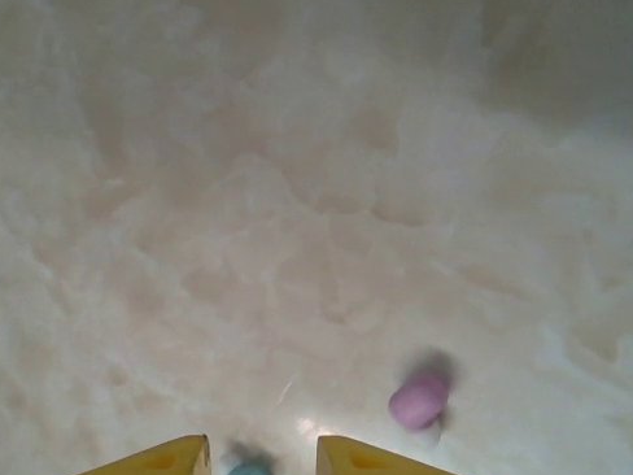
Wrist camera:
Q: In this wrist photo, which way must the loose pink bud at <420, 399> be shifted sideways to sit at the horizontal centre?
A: left
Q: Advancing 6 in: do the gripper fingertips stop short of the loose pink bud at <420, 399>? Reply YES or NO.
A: NO
